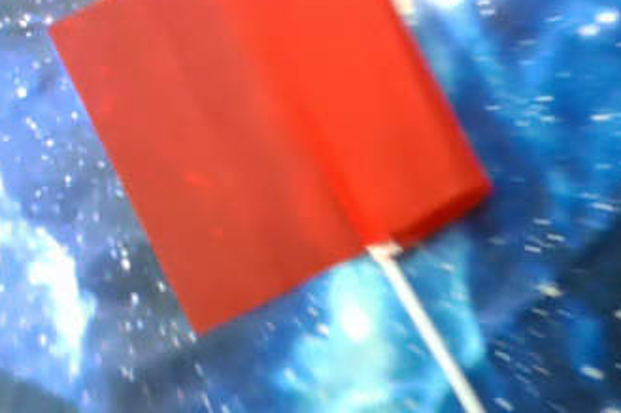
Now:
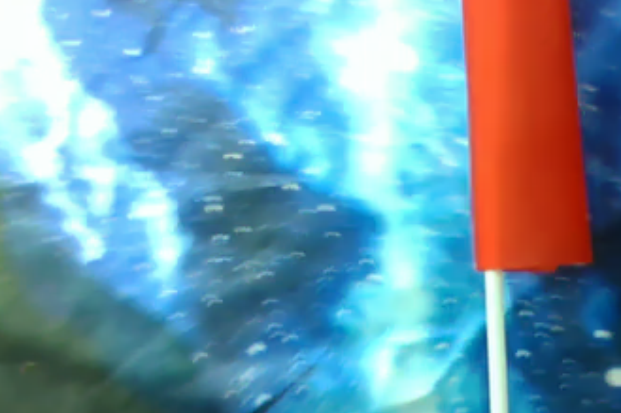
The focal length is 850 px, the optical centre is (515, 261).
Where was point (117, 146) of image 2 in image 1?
[5, 201]
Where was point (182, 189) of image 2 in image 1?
[84, 245]
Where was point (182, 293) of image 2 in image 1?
[90, 368]
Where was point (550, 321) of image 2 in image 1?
[528, 362]
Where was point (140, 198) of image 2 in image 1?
[35, 260]
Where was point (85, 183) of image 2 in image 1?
out of view
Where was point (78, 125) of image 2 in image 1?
out of view
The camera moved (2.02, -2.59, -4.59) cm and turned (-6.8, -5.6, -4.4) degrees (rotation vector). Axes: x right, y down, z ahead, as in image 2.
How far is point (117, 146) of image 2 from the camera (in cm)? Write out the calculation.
Match in image 1: (5, 201)
Lens distortion: small
Without the rotation = (5, 201) rotated by (6.8, 5.6, 4.4) degrees = (114, 69)
Disparity in y = 69 - 146 = -77 px
Pixels from centre = 69 - 261 = -192 px
Depth = (focal length × move down - pixels from centre × move ahead) / disparity = (850 × (-2.59) - (-192) × (-4.59)) / (-77) = (-2201.5 - 881.28) / (-77) = -3082.78 / (-77) = 40.0 cm
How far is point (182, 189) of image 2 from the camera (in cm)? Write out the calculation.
Match in image 1: (84, 245)
Lens distortion: small
Without the rotation = (84, 245) rotated by (6.8, 5.6, 4.4) degrees = (186, 117)
Disparity in y = 117 - 189 = -72 px
Pixels from centre = 117 - 261 = -144 px
Depth = (focal length × move down - pixels from centre × move ahead) / disparity = (850 × (-2.59) - (-144) × (-4.59)) / (-72) = (-2201.5 - 660.96) / (-72) = -2862.46 / (-72) = 39.8 cm
